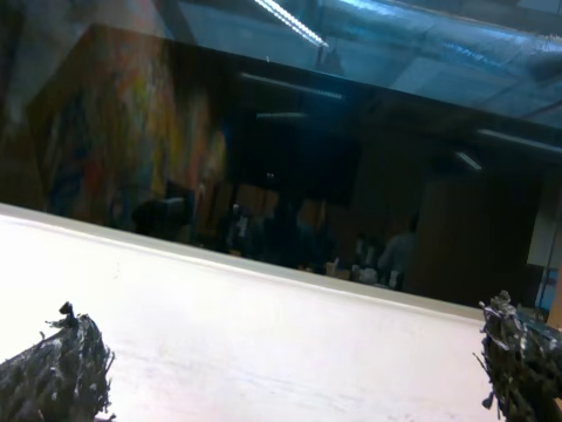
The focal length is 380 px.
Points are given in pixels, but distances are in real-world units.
distance from the spot at x=24, y=381 to the spot at x=100, y=52: 104.8 cm
the spot at x=7, y=353 observed depth: 78.5 cm
distance between the spot at x=449, y=103 and the spot at x=7, y=353: 113.0 cm
the spot at x=275, y=137 camera distance: 91.0 cm
estimated depth of the spot at x=39, y=72: 93.6 cm
Euclidean distance the spot at x=39, y=72 to the spot at x=275, y=137: 60.7 cm
the spot at x=24, y=381 camera range: 6.8 cm
sensor-to-spot at x=419, y=196 distance: 88.3 cm
